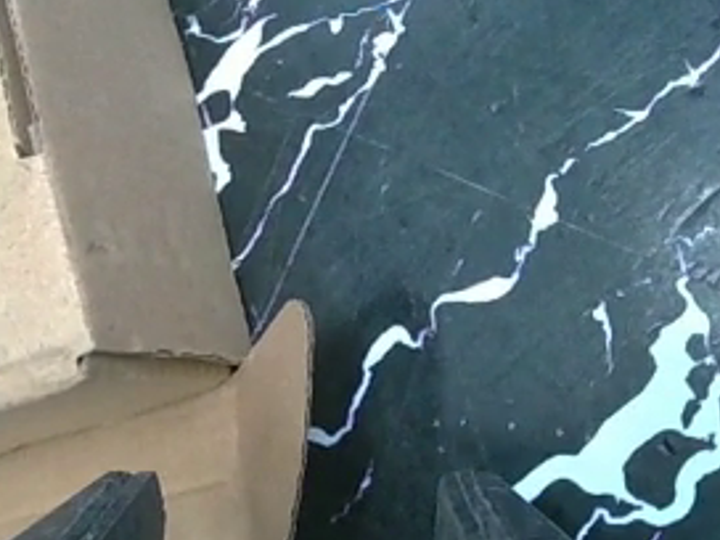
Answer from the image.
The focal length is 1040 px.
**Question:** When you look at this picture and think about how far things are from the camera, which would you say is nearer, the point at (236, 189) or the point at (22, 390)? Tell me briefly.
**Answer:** Should be the point at (22, 390).

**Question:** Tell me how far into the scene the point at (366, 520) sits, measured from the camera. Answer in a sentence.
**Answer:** It's 18.3 cm away.

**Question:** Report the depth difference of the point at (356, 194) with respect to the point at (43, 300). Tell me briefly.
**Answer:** Something like 4.2 cm.

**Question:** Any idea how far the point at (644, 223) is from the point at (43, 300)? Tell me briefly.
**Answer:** 9.6 cm

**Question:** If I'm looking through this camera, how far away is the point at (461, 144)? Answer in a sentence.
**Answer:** It's about 18.6 cm away.

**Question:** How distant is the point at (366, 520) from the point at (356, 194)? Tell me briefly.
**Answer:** 5.9 cm

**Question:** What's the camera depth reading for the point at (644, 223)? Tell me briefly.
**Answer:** 17.3 cm from the camera.

